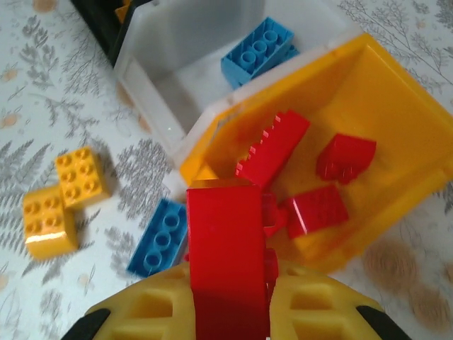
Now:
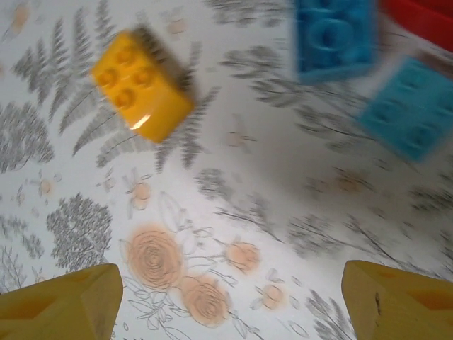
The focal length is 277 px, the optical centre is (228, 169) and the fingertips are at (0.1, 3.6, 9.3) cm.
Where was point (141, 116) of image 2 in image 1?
[35, 240]
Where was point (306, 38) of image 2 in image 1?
[145, 254]
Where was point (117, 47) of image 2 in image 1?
[50, 193]
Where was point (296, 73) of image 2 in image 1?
[126, 267]
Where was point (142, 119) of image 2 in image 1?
[33, 239]
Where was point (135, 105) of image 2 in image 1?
[36, 232]
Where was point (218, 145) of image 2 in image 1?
[72, 278]
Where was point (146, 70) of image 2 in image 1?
[56, 218]
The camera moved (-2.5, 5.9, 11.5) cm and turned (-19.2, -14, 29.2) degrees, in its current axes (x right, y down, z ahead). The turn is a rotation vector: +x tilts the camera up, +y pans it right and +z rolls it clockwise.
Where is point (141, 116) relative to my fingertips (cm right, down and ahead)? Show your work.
Match in image 1: (35, 240)
Lens distortion: small
With the camera's turn undone = (35, 240) rotated by (19.2, 14, -29.2) degrees = (156, 202)
Disparity in y = 202 − 116 = 86 px
Pixels from centre = 202 − 169 = 33 px
Depth = (focal length × move down − pixels from centre × move ahead) ÷ disparity = (277 × 5.9 − 33 × 11.5) ÷ 86 = (1634.3 − 379.5) ÷ 86 = 1254.8 ÷ 86 = 14.6 cm
Right of the camera = (x − centre x) × depth ÷ focal length = (141 − 228) × 14.6 ÷ 277 = -4.6 cm
Down from the camera = (y − centre y) × depth ÷ focal length = (116 − 169) × 14.6 ÷ 277 = -2.8 cm
From the fingertips = (right, down, depth) − fingertips = (-4.6, -2.8, 14.6) − (0.1, 3.6, 9.3) = (-4.7, -6.4, 5.3) cm
Would closing now pinch that exact spot? no
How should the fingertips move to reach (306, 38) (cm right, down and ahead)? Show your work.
Match in image 1: (145, 254)
Lens distortion: small
With the camera's turn undone = (145, 254) rotated by (19.2, 14, -29.2) degrees = (240, 172)
Disparity in y = 172 − 38 = 134 px
Pixels from centre = 172 − 169 = 3 px
Depth = (focal length × move down − pixels from centre × move ahead) ÷ disparity = (277 × 5.9 − 3 × 11.5) ÷ 134 = (1634.3 − 34.5) ÷ 134 = 1599.8 ÷ 134 = 11.9 cm
Right of the camera = (x − centre x) × depth ÷ focal length = (306 − 228) × 11.9 ÷ 277 = 3.4 cm
Down from the camera = (y − centre y) × depth ÷ focal length = (38 − 169) × 11.9 ÷ 277 = -5.6 cm
From the fingertips = (right, down, depth) − fingertips = (3.4, -5.6, 11.9) − (0.1, 3.6, 9.3) = (3.3, -9.2, 2.6) cm
Would closing now pinch that exact spot? no
